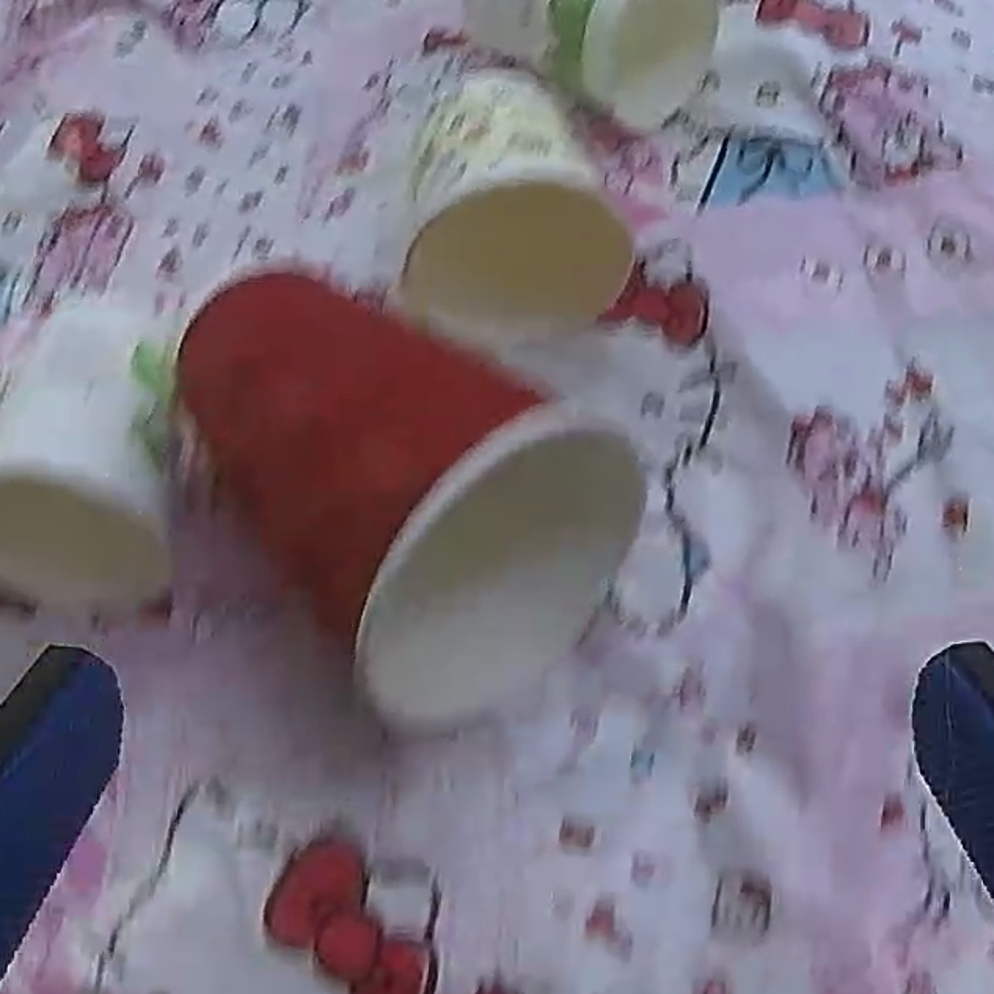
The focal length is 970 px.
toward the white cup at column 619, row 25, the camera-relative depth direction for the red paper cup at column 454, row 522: farther
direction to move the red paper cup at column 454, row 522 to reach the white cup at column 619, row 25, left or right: right
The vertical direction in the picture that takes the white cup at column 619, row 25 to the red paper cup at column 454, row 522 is down.
